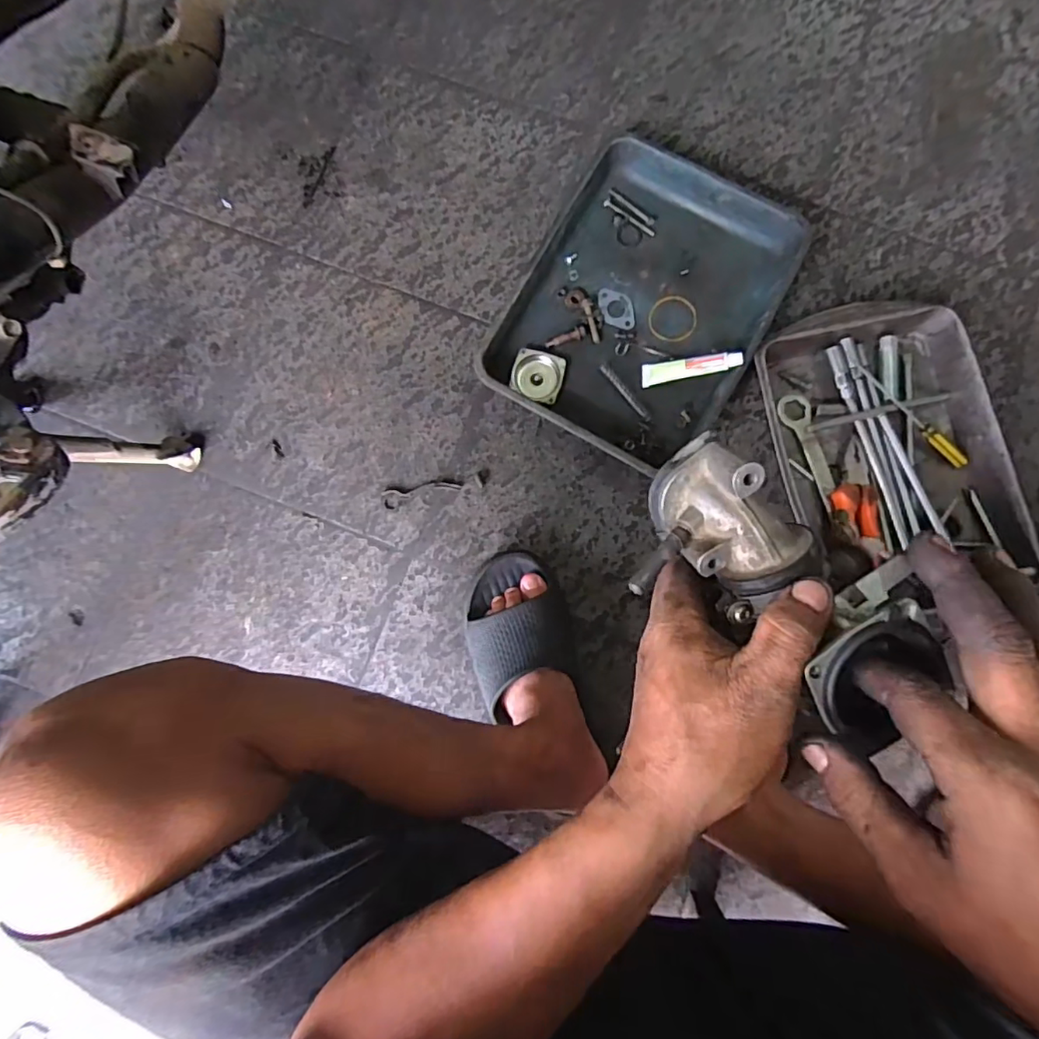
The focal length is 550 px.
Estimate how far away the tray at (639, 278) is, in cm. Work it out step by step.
Edge pixels: (717, 173), (572, 433)
Actual size: about 34.9 cm
Size in pixels = sqrt((717 - 572)^2 + (433 - 173)^2) = 298 px
Distance = focal length * actual size / size in pixels = 550 * 34.9 / 298 = 64.4 cm
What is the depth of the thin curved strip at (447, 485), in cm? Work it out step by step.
Edge pixels: (381, 500), (487, 481)
Actual size: about 12.5 cm
Size in pixels = sqrt((487 - 381)^2 + (500 - 481)^2) = 108 px
Distance = focal length * actual size / size in pixels = 550 * 12.5 / 108 = 63.7 cm
